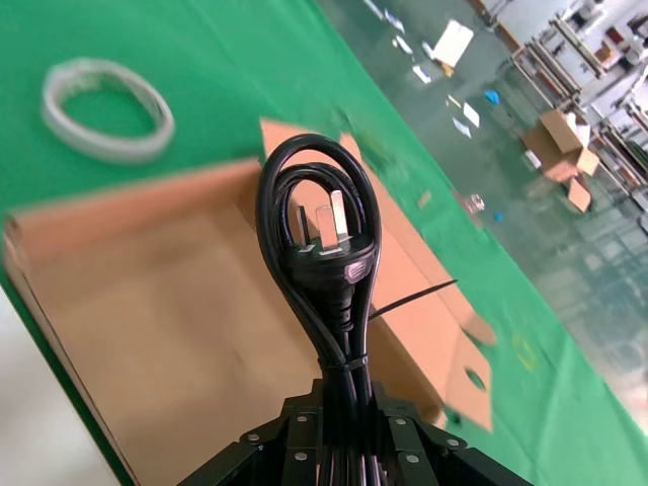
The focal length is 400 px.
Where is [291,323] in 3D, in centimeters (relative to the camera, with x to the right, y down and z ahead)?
(-2.8, 6.2, 31.8)

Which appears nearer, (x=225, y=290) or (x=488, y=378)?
(x=225, y=290)

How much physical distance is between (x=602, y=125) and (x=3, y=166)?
7.013 m

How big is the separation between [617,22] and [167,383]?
754.5 centimetres

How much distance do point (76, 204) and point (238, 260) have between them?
5.10 inches

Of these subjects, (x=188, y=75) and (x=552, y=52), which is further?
(x=552, y=52)

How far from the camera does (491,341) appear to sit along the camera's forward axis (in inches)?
18.00

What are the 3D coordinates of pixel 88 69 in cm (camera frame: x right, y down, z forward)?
(-19.0, -14.1, 31.3)

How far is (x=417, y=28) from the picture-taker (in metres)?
4.045

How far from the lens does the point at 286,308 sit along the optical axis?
1.057ft

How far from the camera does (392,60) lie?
3.217m

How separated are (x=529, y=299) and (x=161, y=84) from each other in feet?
1.853

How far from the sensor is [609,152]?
18.372ft

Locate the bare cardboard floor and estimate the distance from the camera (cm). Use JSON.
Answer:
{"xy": [193, 335], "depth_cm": 26.5}

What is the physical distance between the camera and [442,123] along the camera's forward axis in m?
3.180

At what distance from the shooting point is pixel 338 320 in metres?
0.128

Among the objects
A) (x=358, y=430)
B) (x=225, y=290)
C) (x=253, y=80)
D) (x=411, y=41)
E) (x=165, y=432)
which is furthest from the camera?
(x=411, y=41)

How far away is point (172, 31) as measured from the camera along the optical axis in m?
0.425
